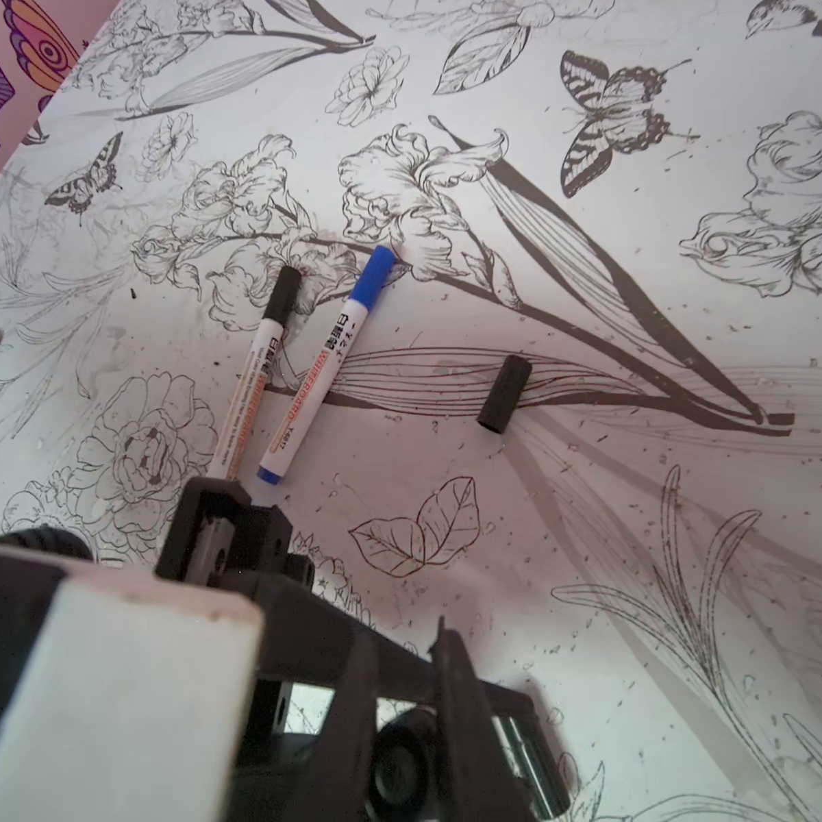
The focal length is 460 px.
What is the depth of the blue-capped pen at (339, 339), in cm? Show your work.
Physical span ≈ 13.6 cm
Edge pixels: (265, 481), (387, 249)
Span in pixels = √((387 - 265)² + (481 - 249)²) = 262 px
Distance from the camera = focal length · physical span / span in pixels = 460 · 13.6 / 262 = 23.9 cm
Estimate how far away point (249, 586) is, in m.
0.11
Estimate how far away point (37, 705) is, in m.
0.04
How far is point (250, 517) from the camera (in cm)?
14.0
